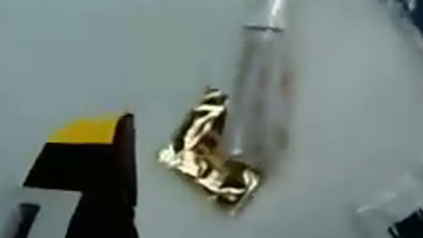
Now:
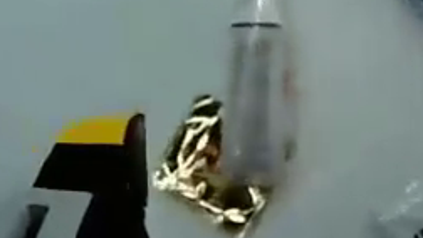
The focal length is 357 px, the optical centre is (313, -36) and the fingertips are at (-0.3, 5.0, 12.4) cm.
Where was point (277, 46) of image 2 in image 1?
[278, 51]
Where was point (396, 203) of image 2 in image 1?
[376, 197]
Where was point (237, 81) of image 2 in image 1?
[243, 77]
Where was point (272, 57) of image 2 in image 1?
[274, 61]
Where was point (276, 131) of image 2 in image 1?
[272, 123]
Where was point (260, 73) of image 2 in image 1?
[264, 71]
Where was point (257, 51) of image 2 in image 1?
[267, 50]
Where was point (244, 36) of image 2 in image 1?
[256, 36]
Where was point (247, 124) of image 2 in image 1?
[250, 113]
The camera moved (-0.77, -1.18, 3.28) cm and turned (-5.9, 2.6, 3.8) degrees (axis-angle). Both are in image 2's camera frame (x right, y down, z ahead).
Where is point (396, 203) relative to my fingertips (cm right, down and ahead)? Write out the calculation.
Same point in image 1: (376, 197)
Lens distortion: too large to triangulate
Estimated depth ≈ 14.9 cm
Right of the camera ≈ 4.2 cm
Down from the camera ≈ 12.2 cm
Offset = (right, down, depth) - fingertips = (4.2, 12.2, 14.9) - (-0.3, 5.0, 12.4) = (4.5, 7.2, 2.5) cm
Would closing now pinch that exact spot? no
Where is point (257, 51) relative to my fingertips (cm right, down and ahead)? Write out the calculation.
Same point in image 1: (267, 50)
Lens distortion: small
Corrected for the turn = (267, 50) rotated by (5.9, -2.6, -3.8) degrees = (256, 16)
Parallax in y = 16 - 51 = -35 px
Pixels from centre = 16 - (-36) = 52 px
Depth = (focal length · move down - pixels from centre · move ahead) / parallax = (357 · (-1.18) - 52 · 3.28) / (-35) = (-421.26 - 170.56) / (-35) = -591.82 / (-35) = 16.9 cm
Right of the camera = (x - centre x) · depth / focal length = (257 - 313) · 16.9 / 357 = -2.7 cm
Down from the camera = (y - centre y) · depth / focal length = (51 - (-36)) · 16.9 / 357 = 4.1 cm
Offset = (right, down, depth) - fingertips = (-2.7, 4.1, 16.9) - (-0.3, 5.0, 12.4) = (-2.4, -0.9, 4.5) cm
Would closing now pinch that exact spot? no
